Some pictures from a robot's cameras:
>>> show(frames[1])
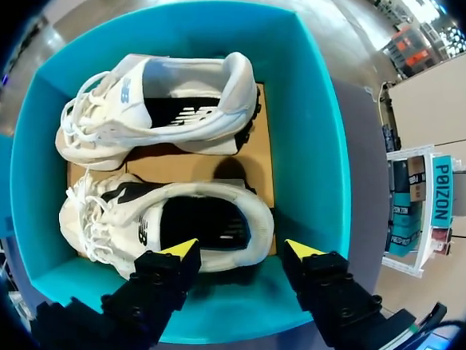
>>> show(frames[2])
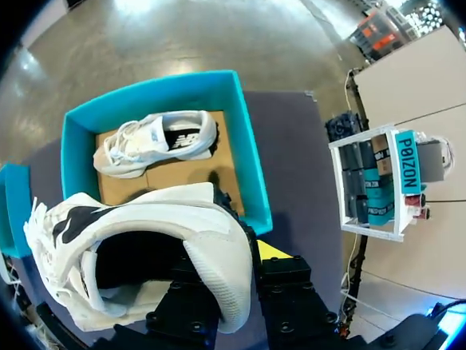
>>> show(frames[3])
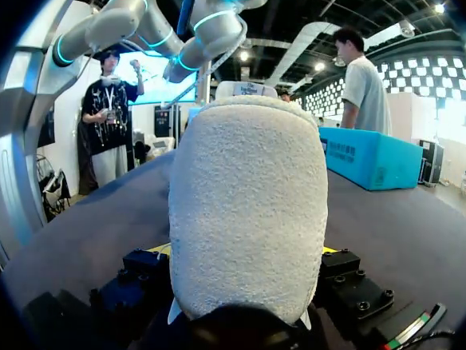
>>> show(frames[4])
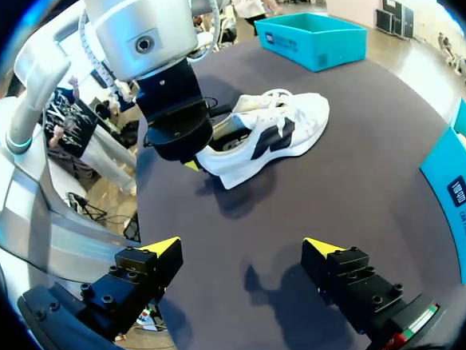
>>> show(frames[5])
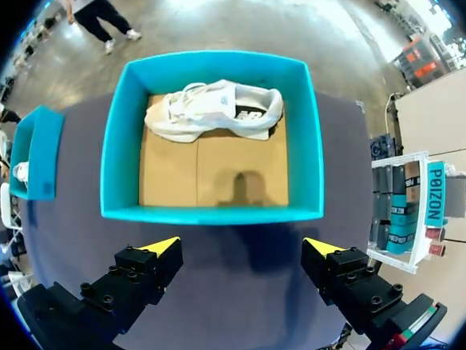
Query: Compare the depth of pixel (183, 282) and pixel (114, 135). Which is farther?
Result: pixel (183, 282)
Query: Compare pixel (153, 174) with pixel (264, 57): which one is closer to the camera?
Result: pixel (264, 57)
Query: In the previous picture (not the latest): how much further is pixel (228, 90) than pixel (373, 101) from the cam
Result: 19.4 cm
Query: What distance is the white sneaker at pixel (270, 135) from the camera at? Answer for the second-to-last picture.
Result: 26.8 cm
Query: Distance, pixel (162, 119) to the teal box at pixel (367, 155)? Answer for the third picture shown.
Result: 474.8 cm
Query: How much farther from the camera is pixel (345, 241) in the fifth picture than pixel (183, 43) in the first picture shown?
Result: 23.3 cm
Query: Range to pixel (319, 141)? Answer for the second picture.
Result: 46.7 cm
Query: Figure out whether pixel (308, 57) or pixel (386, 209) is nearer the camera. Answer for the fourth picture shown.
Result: pixel (386, 209)
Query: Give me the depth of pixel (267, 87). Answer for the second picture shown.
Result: 133.5 cm
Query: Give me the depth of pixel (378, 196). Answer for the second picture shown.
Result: 89.7 cm
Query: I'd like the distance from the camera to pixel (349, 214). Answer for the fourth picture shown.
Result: 22.5 cm
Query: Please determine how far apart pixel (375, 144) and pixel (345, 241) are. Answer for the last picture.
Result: 123.9 cm
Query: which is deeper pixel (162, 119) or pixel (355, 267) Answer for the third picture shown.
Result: pixel (162, 119)
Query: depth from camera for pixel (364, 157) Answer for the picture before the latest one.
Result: 25.6 cm
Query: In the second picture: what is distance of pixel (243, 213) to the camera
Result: 39.2 cm
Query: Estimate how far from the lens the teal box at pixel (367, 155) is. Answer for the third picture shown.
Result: 30.7 cm
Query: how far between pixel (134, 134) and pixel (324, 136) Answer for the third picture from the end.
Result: 333.4 cm
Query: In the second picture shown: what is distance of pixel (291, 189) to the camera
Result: 43.1 cm
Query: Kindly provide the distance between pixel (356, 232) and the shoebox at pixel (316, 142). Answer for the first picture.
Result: 25.8 cm
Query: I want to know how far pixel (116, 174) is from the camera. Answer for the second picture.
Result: 29.8 cm
